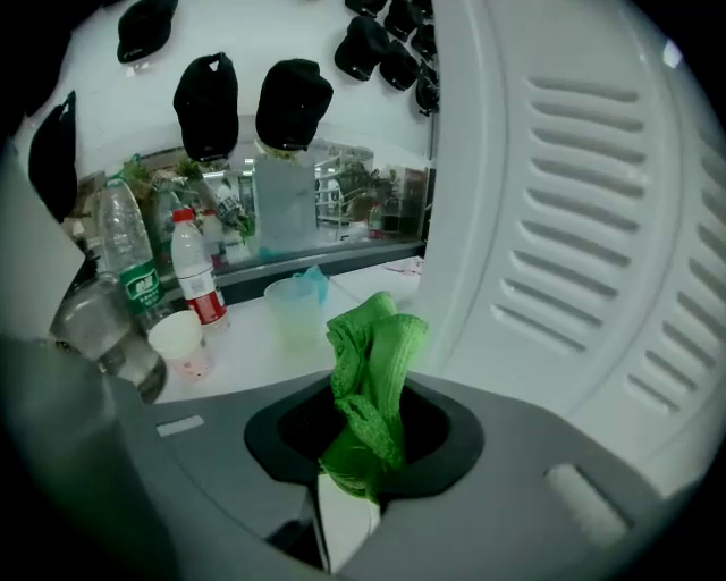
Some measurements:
Euclidean distance the surface at (247, 213) to the surface at (484, 333) (cm) ... 54.9
lens-to-surface at (504, 243) distance (cm) ... 6.4
the surface at (484, 333) depth (cm) ... 8.0
depth to the surface at (296, 407) (cm) ... 5.8
